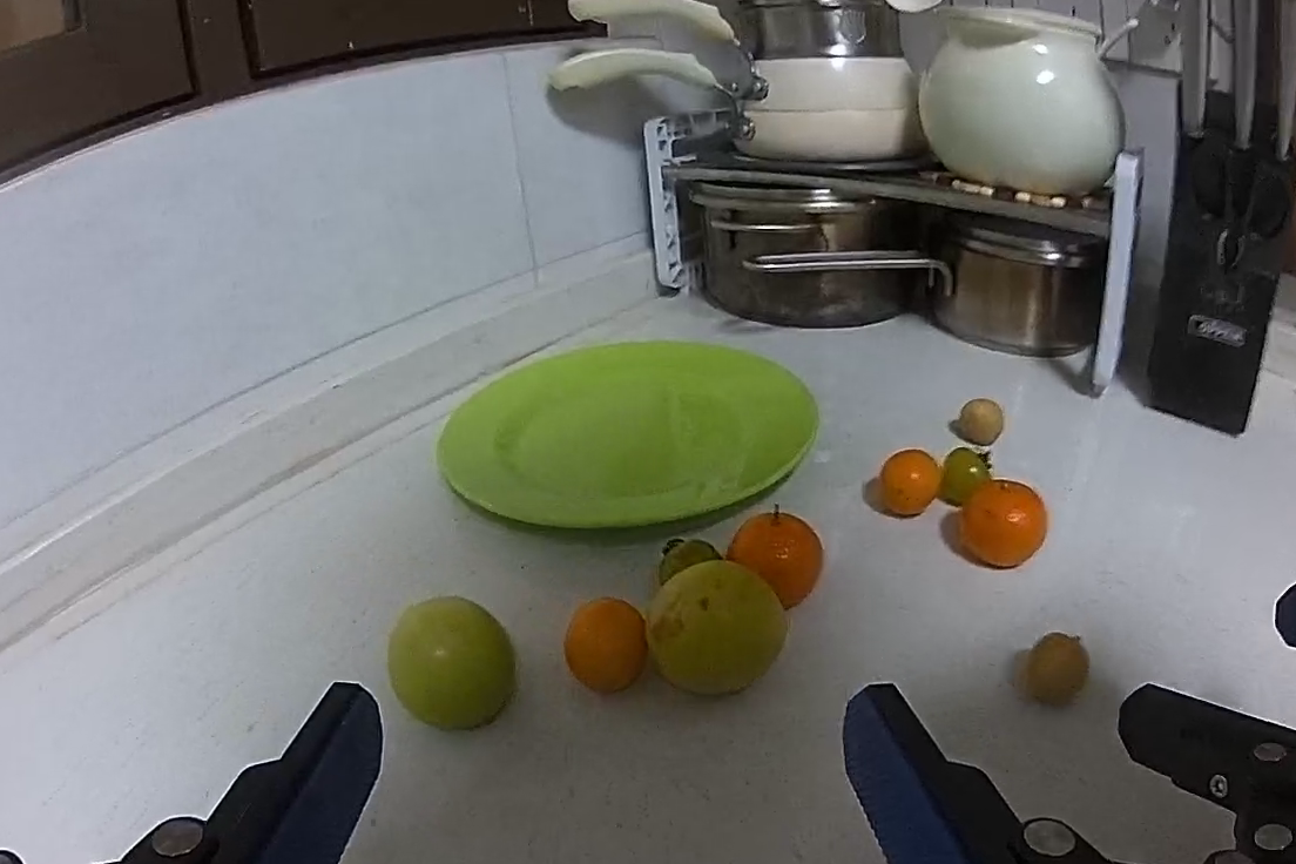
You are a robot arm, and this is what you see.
Q: Which way in the image would the big yellowish fruit near (446,655) need to slide to cover the large yellow-green fruit near (714,623), left or right?
A: right
Q: Would sliding the big yellowish fruit near (446,655) a little rightward in the image bring it nearer to the large yellow-green fruit near (714,623)?
A: yes
